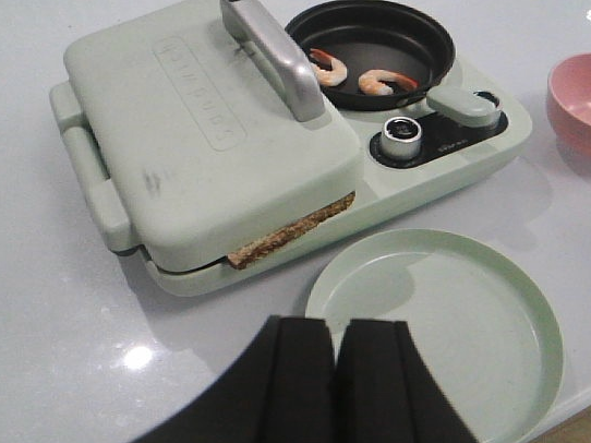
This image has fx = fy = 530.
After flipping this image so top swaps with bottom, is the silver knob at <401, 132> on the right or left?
right
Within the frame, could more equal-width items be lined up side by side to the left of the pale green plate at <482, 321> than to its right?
yes
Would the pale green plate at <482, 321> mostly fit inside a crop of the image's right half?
yes
